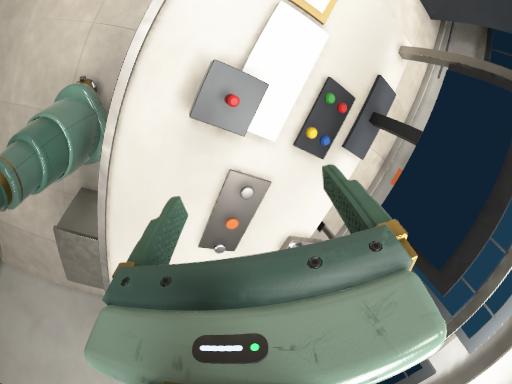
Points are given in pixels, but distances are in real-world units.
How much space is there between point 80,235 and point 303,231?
3.724 ft

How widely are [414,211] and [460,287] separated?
159.0 centimetres

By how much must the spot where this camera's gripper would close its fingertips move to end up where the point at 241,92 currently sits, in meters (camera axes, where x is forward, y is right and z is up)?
(0.170, -0.021, 0.173)

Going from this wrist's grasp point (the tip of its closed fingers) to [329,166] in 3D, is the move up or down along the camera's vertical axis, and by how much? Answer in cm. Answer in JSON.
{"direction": "up", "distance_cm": 1.8}

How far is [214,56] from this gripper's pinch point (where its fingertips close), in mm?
333

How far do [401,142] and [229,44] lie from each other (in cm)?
221.4

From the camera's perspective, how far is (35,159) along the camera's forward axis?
36.8 cm

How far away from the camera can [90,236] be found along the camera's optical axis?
32.81 inches

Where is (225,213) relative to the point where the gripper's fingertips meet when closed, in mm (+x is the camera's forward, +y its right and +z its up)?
(377, -77, -57)

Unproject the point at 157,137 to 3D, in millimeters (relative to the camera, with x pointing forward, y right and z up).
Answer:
(383, -208, 115)

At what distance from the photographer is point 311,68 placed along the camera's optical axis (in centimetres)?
38.6

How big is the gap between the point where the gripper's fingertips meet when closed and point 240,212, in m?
0.40

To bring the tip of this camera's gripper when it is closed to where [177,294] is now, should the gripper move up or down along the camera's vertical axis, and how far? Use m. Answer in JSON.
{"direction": "down", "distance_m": 0.033}

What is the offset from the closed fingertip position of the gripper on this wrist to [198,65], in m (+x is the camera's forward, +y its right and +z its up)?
(0.181, -0.109, 0.249)

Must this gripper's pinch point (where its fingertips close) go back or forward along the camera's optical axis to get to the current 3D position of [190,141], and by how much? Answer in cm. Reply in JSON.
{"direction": "forward", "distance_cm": 26.0}

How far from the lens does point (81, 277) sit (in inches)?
36.31

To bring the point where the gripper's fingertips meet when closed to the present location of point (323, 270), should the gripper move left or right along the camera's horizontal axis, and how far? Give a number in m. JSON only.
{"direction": "right", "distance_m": 0.023}

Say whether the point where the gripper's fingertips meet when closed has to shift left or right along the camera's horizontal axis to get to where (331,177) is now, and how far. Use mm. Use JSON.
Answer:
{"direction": "right", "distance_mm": 53}

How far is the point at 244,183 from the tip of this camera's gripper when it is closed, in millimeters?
349

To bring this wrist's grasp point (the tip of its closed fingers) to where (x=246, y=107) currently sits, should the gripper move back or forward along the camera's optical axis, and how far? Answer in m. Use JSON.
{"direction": "forward", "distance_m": 0.188}
